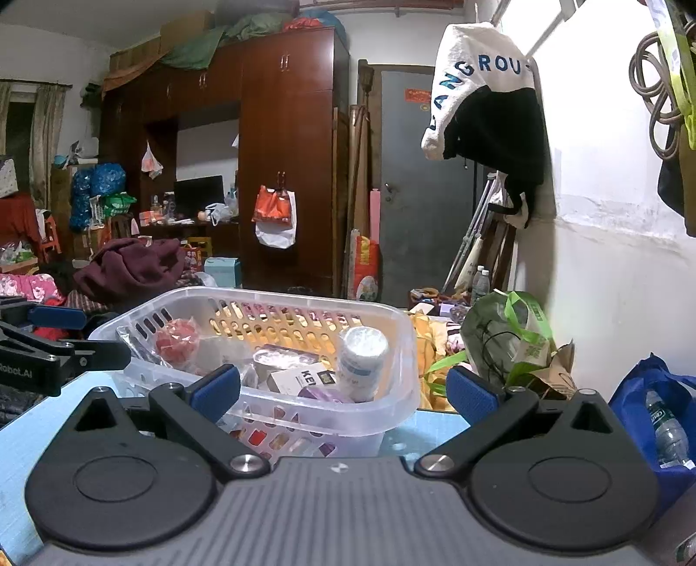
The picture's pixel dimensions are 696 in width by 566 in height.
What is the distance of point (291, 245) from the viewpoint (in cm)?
241.2

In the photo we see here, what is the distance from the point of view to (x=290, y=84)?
206.9 centimetres

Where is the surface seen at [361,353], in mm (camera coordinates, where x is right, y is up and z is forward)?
(12, -51, 267)

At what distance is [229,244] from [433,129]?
79.78 inches

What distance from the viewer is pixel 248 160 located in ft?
7.587

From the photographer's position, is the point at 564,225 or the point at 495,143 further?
the point at 495,143

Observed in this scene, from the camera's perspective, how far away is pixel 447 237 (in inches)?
98.94

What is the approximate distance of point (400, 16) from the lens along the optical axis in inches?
85.00

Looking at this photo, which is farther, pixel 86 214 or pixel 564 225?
pixel 86 214

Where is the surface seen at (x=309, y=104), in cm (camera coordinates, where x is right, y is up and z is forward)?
(-27.4, 138.2, 209.9)

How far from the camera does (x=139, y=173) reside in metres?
2.530

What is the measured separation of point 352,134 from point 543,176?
185.6 centimetres

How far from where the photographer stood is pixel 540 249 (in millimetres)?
1059

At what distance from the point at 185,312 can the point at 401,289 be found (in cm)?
240.5

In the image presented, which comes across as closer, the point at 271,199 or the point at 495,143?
the point at 495,143

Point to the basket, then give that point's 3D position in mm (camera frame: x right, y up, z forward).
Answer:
(399,371), at (38, -57, 225)

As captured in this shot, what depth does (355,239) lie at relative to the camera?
2.517m

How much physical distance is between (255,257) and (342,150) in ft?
3.560
